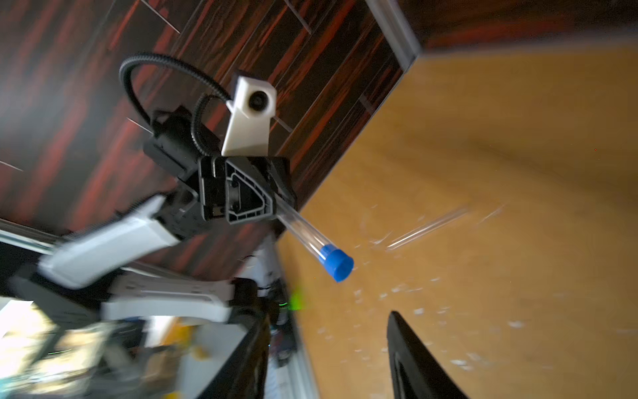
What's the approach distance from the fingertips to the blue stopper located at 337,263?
Roughly 4.4 cm ahead of the tips.
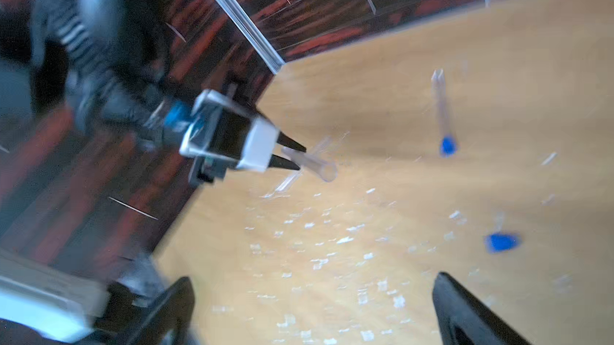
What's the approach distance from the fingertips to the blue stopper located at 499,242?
Roughly 11.9 cm ahead of the tips.
